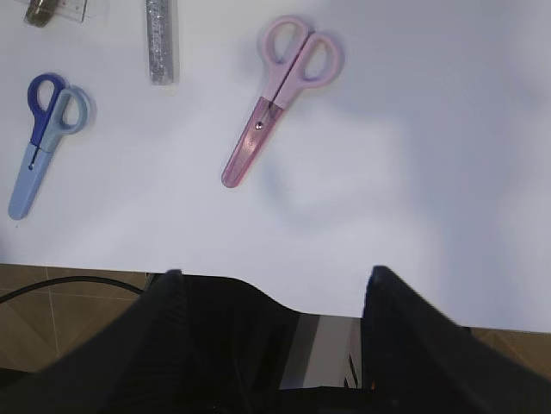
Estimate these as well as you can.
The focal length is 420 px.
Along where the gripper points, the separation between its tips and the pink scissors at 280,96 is 18.3 cm.
